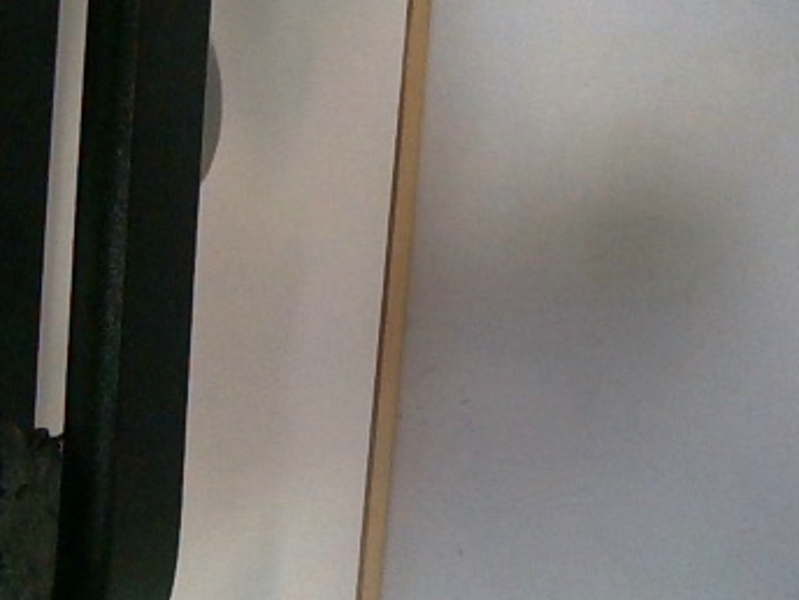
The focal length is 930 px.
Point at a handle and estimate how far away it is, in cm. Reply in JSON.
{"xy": [149, 189], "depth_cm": 9.1}
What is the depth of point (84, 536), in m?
0.091
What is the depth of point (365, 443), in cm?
23.6
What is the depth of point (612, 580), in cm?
22.5
